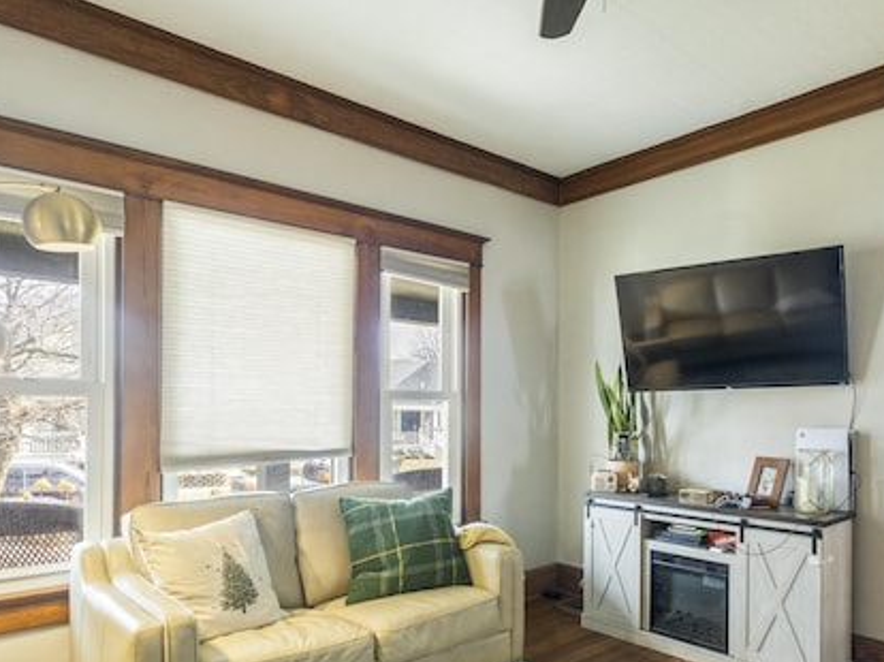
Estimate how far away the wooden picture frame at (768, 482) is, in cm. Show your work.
Opposite edges: (773, 456), (761, 506)
True size ≈ 27.5 cm
Size in pixels = sqrt((773 - 761)^2 + (506 - 456)^2) = 51 px
Focal length ≈ 640 px
Depth = focal length * true size / size in pixels = 640 * 27.5 / 51 = 345.1 cm
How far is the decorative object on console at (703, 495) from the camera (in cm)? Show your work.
Opposite edges: (677, 494), (721, 496)
True size ≈ 24.5 cm
Size in pixels = sqrt((721 - 677)^2 + (496 - 494)^2) = 44 px
Depth = focal length * true size / size in pixels = 640 * 24.5 / 44 = 356.4 cm
